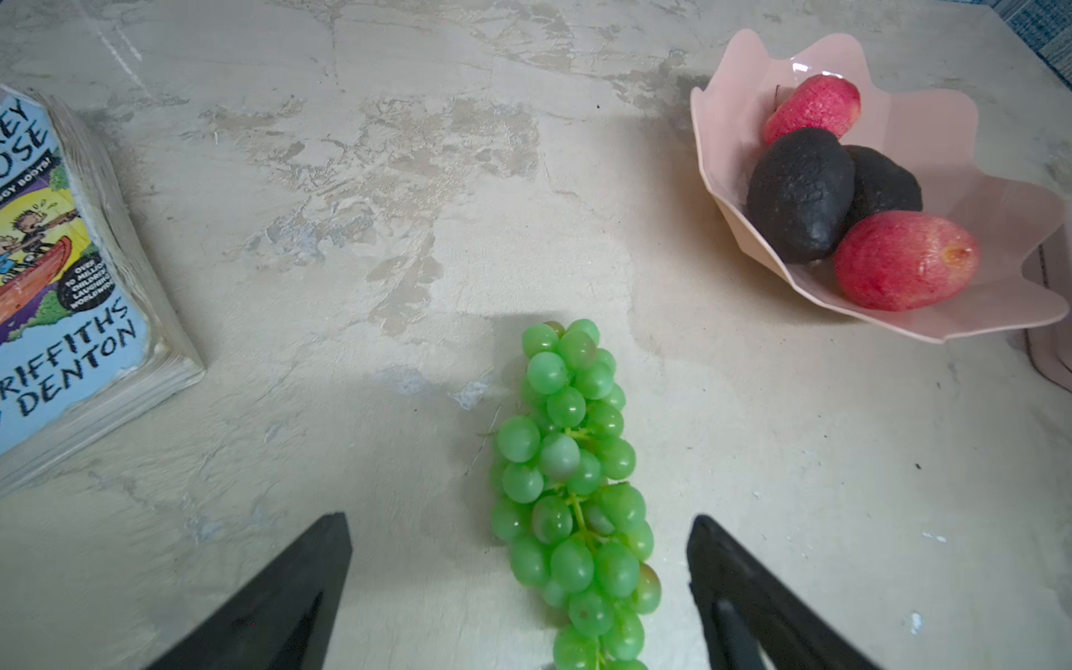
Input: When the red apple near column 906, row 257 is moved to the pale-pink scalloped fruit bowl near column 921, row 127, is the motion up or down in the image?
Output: up
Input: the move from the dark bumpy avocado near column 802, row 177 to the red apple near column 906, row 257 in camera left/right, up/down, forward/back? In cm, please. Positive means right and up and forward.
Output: 3, -6, -4
